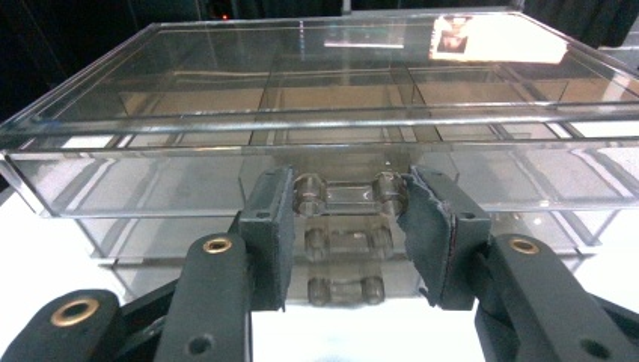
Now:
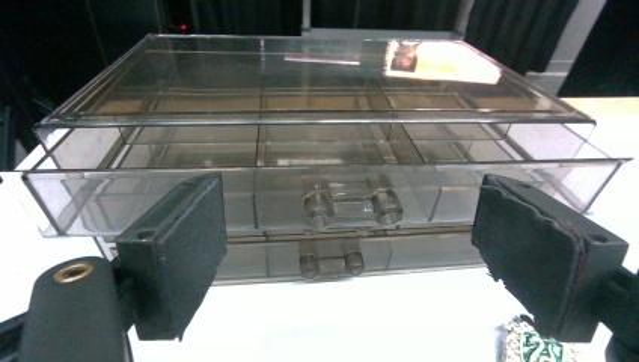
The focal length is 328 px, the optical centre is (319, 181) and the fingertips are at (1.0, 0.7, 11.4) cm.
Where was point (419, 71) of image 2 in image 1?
[469, 52]
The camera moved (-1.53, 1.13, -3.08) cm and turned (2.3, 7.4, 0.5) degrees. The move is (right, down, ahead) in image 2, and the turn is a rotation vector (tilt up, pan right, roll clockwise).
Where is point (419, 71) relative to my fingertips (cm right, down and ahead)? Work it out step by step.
In image 1: (469, 52)
Lens distortion: small
Without the rotation = (469, 52) rotated by (-2.3, -7.4, -0.5) degrees = (418, 72)
Parallax in x = 418 - 419 = -1 px, too small to triangulate
Estimated depth ≈ 23.8 cm
Right of the camera = (x - centre x) * depth / focal length = (419 - 319) * 23.8 / 328 = 7.3 cm
Down from the camera = (y - centre y) * depth / focal length = (71 - 181) * 23.8 / 328 = -8.0 cm
Offset = (right, down, depth) - fingertips = (7.3, -8.0, 23.8) - (1.0, 0.7, 11.4) = (6.3, -8.7, 12.4) cm
Would closing now pinch that exact spot? no
